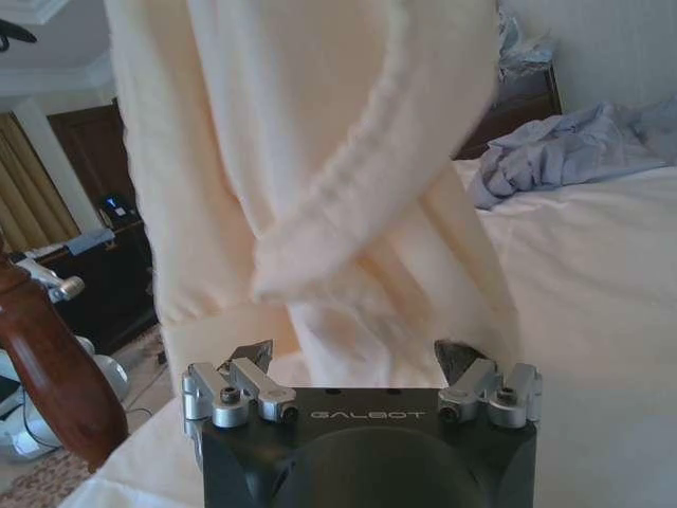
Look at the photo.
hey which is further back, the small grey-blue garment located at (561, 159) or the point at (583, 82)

point at (583, 82)

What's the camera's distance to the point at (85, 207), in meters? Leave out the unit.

4.40

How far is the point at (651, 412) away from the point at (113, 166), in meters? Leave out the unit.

5.16

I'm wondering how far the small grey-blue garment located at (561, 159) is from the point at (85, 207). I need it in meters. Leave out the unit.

4.73

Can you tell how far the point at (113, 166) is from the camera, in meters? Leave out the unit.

4.57

